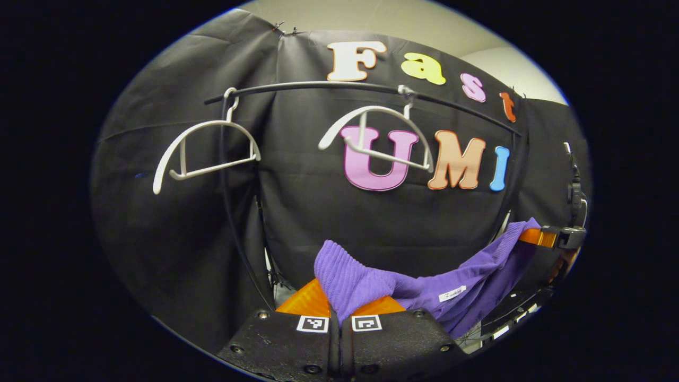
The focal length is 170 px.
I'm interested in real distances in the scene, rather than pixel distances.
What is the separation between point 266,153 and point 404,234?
2.421ft

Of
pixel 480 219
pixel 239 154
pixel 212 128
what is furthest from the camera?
pixel 480 219

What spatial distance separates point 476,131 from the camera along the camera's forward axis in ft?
1.823

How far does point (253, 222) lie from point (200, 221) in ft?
0.991

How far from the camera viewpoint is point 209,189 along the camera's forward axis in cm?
37.6

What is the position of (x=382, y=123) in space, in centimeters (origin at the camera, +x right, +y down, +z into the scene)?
(17.3, -31.6, 60.3)

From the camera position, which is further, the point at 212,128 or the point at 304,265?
the point at 304,265

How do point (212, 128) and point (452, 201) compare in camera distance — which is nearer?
point (212, 128)

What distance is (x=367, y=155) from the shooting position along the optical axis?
2.146 feet

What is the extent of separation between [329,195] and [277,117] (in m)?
0.422

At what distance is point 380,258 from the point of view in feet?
2.654

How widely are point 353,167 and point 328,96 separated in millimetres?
355

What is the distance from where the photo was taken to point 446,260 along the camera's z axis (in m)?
0.780

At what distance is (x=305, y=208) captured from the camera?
695mm

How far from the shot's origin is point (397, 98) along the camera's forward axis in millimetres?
558

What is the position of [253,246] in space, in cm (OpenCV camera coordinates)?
(-38.1, 26.8, 65.7)

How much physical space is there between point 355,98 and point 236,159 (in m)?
0.515

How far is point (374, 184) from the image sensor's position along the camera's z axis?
26.98 inches

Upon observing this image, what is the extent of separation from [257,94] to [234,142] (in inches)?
8.94

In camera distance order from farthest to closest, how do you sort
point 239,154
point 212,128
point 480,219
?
point 480,219
point 239,154
point 212,128

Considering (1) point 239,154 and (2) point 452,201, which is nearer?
(1) point 239,154

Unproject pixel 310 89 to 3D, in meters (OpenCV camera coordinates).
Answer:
(-0.119, -0.484, 0.565)

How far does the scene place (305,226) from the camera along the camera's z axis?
0.726 m
